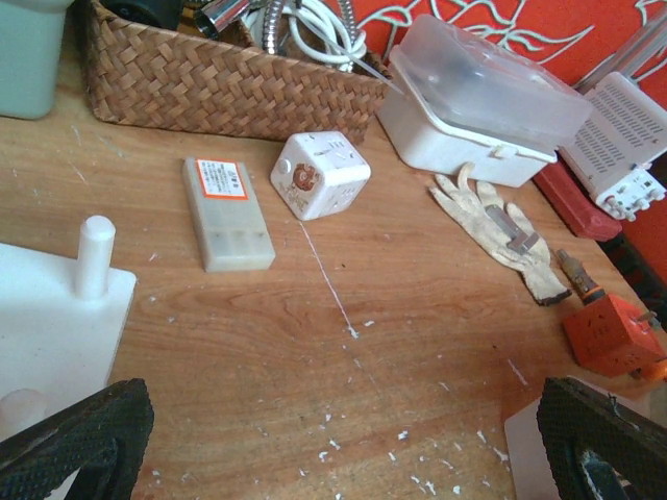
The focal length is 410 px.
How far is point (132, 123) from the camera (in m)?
0.317
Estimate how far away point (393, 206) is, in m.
0.439
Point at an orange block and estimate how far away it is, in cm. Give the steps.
Pixel: (612, 344)
Edge pixels: (593, 302), (628, 372)
Size in the image = sqrt((628 - 593)^2 + (372 - 302)^2) = 78 px
Actual size ≈ 8.2 cm
Depth = focal length * actual size / size in the image = 410 * 8.2 / 78 = 43.1 cm
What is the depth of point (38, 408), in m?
0.133
